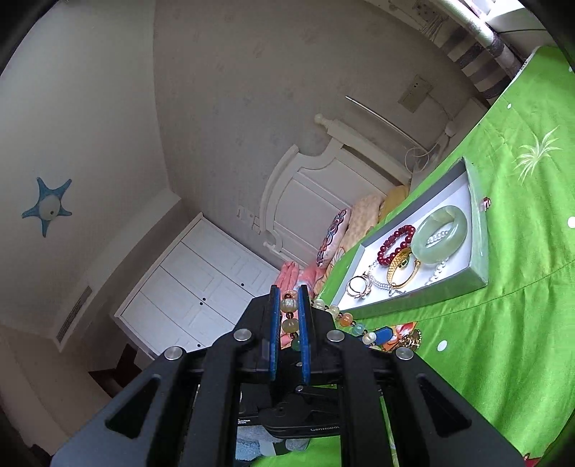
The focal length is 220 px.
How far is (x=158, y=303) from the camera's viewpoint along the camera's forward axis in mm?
2108

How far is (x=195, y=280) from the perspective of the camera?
7.699ft

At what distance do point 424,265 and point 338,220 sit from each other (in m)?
0.986

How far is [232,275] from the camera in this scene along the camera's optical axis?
8.164 ft

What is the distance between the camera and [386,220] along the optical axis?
46.8 centimetres

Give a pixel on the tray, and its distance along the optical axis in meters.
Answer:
(478, 248), 0.130 meters

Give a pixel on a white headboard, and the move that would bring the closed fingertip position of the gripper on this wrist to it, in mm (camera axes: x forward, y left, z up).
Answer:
(306, 187), offset (1301, -107, 366)

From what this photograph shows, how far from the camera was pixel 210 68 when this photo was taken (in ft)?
3.546

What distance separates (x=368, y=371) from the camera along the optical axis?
56 millimetres

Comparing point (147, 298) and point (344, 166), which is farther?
point (147, 298)

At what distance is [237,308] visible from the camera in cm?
234.1

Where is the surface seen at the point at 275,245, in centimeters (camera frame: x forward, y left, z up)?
(224.4, 14.7, -7.8)

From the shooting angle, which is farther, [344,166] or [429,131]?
[344,166]

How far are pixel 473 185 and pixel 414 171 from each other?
879 millimetres

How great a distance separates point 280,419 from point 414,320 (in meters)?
0.162

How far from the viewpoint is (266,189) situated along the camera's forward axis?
5.182ft

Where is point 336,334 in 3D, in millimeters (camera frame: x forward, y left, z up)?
(78, -18, -37)

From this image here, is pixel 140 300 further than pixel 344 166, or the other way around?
pixel 140 300

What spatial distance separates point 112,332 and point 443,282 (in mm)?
3721
